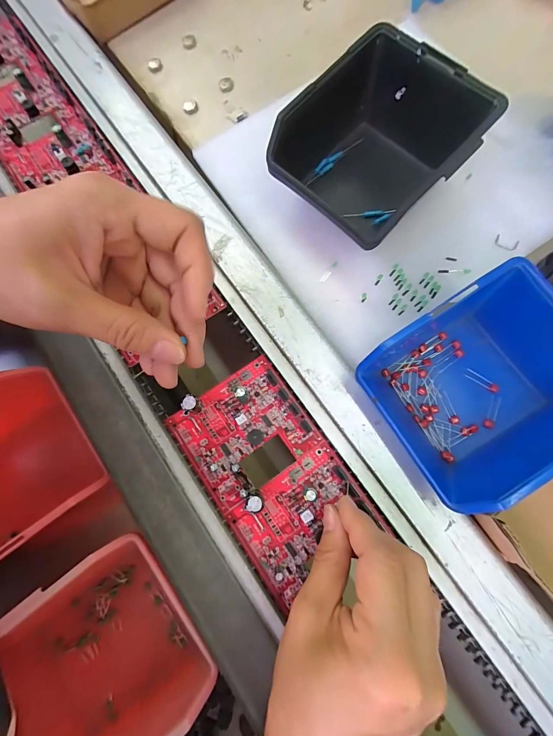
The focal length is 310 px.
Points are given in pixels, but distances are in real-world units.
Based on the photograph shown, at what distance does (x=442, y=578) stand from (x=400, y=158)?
33.8 cm

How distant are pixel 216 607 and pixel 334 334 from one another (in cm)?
21.6

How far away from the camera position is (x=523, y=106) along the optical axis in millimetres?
266

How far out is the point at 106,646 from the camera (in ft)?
0.822

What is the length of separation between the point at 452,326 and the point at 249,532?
23.0 cm

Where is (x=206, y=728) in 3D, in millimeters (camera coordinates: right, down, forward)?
(-53, 274, 235)

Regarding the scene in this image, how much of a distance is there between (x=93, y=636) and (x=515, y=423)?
1.238ft

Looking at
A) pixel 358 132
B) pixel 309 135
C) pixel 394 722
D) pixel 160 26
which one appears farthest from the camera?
pixel 160 26

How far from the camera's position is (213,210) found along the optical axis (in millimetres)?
278

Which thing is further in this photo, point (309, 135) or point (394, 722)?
point (309, 135)

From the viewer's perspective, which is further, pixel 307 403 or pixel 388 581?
pixel 307 403

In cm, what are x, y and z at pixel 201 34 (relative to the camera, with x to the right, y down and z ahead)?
(-8.3, -36.8, 34.1)

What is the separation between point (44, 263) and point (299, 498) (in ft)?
0.686

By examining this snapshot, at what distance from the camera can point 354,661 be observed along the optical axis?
131 millimetres

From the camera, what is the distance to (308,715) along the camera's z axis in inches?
5.31

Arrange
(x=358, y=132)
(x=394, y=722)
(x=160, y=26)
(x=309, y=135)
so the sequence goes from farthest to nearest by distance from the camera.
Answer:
(x=160, y=26) → (x=358, y=132) → (x=309, y=135) → (x=394, y=722)

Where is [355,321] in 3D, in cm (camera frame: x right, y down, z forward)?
(6.7, -4.0, 26.5)

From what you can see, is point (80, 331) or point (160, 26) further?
point (160, 26)

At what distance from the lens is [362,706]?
0.125m

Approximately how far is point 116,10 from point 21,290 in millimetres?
405

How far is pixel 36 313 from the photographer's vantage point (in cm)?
13.4

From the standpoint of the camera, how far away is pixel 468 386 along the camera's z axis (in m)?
0.250

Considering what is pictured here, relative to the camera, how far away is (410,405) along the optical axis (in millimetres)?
252
